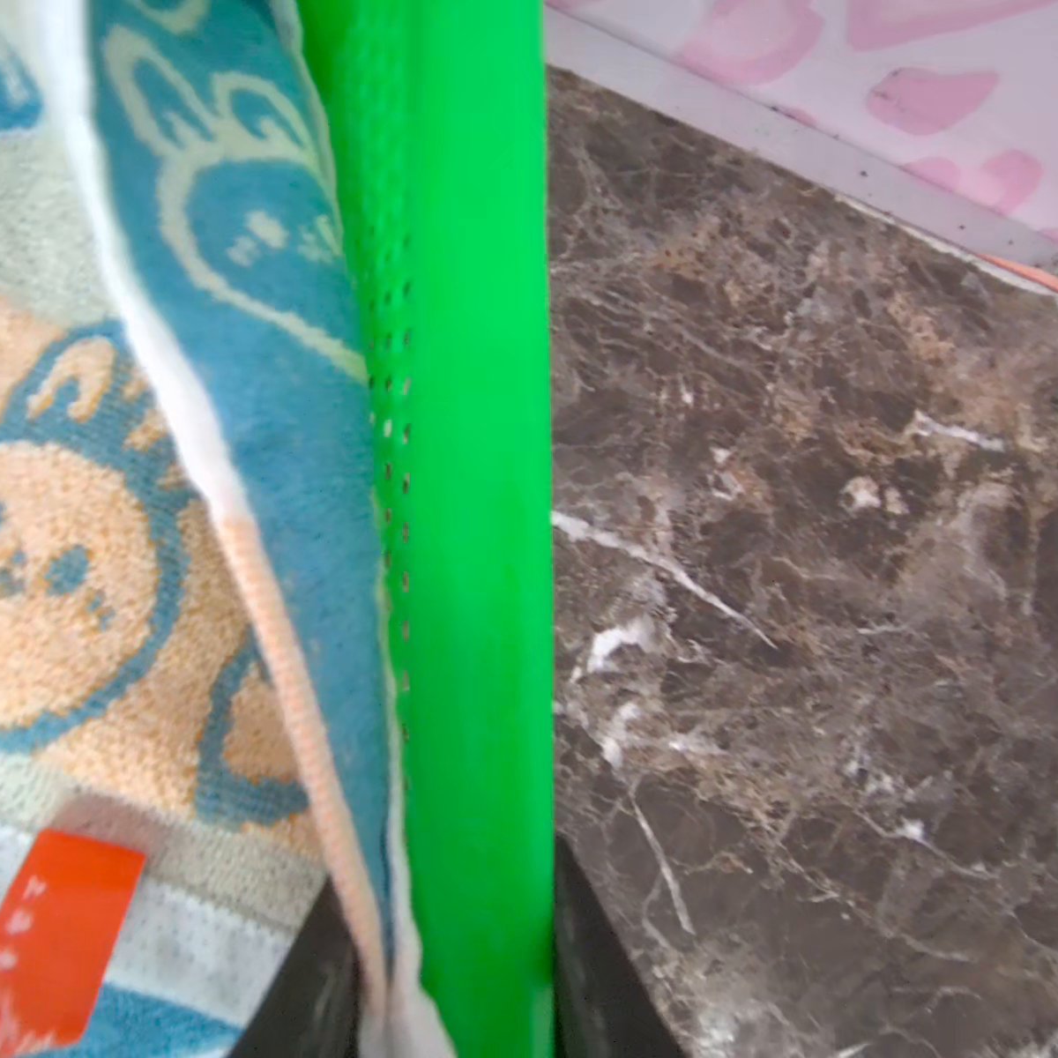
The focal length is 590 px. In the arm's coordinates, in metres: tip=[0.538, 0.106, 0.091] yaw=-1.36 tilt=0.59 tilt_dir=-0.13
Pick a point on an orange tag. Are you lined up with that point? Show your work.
Orange tag: pixel (38, 967)
Where the gripper would land: (447, 869)
Gap right in the image ~ -0.057 m
Gap up in the image ~ -0.006 m
Image right, in the arm's axes = (cos(yaw), sin(yaw)) = (cos(-1.36), sin(-1.36)) = (0.209, -0.978)
Image up, in the arm's axes = (-sin(yaw), cos(yaw)) = (0.978, 0.209)
Move = gap right * image right + gap up * image up = -0.057 * (0.209, -0.978) + (-0.006) * (0.978, 0.209) = (-0.018, 0.054) m
New position = tip + move = (0.538, 0.106) + (-0.018, 0.054) = (0.520, 0.160) m
Distance to move = sqrt((-0.018)**2 + 0.054**2) = 0.057 m
Lined up (within 0.02 m)? 0.057 >= 0.02, so no
